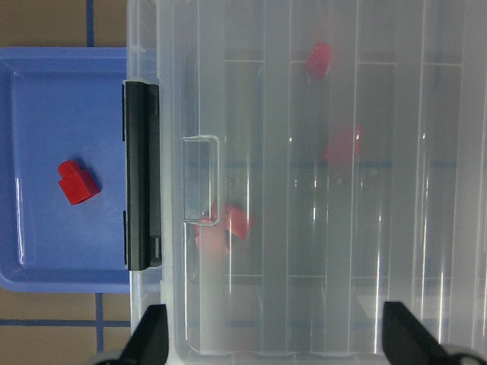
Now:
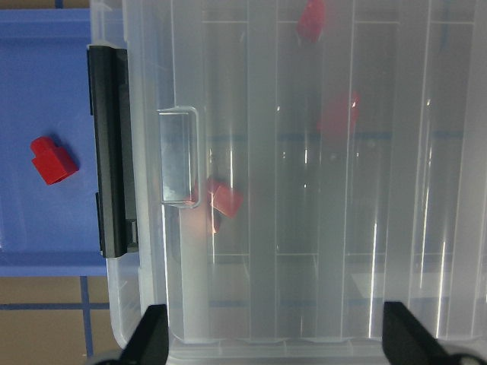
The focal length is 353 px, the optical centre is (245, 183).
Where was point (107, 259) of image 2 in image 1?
[131, 272]
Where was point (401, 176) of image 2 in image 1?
[401, 200]
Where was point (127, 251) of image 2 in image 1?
[150, 265]
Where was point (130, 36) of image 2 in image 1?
[162, 73]
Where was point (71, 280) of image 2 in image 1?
[86, 297]
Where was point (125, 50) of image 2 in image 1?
[156, 86]
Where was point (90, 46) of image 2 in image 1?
[126, 82]
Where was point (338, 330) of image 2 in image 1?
[346, 345]
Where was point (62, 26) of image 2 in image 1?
[94, 62]
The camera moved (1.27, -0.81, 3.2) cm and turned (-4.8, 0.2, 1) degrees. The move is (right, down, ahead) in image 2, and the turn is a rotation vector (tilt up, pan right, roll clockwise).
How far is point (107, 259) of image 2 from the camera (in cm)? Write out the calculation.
Match in image 1: (131, 272)
Lens distortion: small
Corrected for the turn = (131, 272) rotated by (4.8, -0.2, -1) degrees = (133, 243)
Shift in x = 133 − 107 = 26 px
Pixels from centre = 133 − 245 = -112 px
Depth = (focal length × move right − pixels from centre × move ahead) ÷ shift = (353 × 1.27 − (-112) × 3.2) ÷ 26 = (448.31 − (-358.4)) ÷ 26 = 806.71 ÷ 26 = 31.0 cm
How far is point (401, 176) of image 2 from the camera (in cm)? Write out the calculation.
Match in image 1: (401, 200)
Lens distortion: small
Corrected for the turn = (401, 200) rotated by (4.8, -0.2, -1) degrees = (400, 168)
Shift in y = 168 − 176 = -8 px, too small to triangulate
Depth ≈ 29.3 cm
